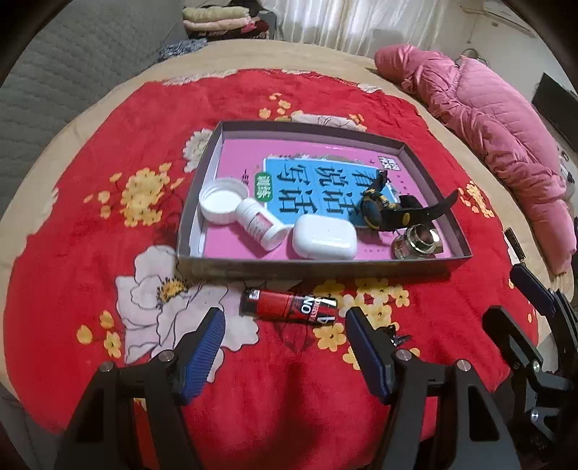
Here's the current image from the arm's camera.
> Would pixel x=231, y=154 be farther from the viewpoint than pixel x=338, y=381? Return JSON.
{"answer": true}
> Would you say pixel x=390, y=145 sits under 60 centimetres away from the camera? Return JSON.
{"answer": true}
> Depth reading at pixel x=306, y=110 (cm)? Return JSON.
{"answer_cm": 36}
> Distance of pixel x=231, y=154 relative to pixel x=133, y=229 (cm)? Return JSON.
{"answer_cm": 16}
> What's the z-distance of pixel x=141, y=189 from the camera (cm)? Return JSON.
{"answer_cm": 22}
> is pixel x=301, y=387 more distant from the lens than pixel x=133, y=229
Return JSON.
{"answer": false}
